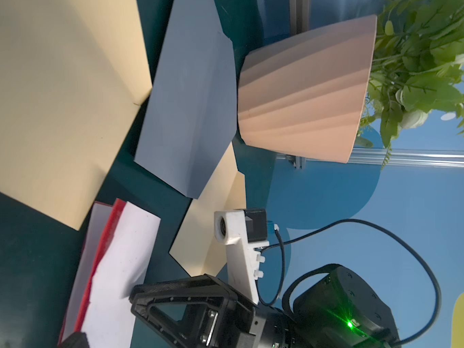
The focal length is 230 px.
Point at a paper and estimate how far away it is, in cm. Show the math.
Position in the image: (189, 122)
Endpoints: (174, 187), (217, 13)
Apparent size = sqrt((217 - 174)^2 + (187 - 13)^2) = 179 px
Physical size: about 20.8 cm
Depth = focal length * physical size / apparent size = 230 * 20.8 / 179 = 26.7 cm
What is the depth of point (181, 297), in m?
0.192
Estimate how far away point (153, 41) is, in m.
0.195
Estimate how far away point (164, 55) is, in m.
0.205
